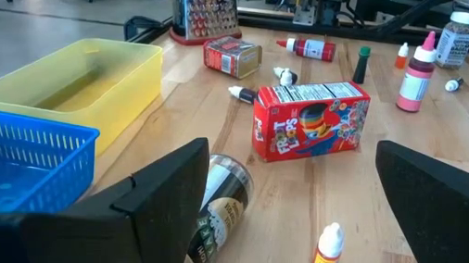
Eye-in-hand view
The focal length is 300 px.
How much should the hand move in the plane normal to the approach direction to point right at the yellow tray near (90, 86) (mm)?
243 millimetres left; 62 millimetres down
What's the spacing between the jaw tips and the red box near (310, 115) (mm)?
~191 millimetres
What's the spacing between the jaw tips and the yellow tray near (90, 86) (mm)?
~374 millimetres
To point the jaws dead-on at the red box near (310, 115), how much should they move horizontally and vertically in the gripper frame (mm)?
33 millimetres right; 60 millimetres down
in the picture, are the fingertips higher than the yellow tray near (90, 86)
no
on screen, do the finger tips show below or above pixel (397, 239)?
above
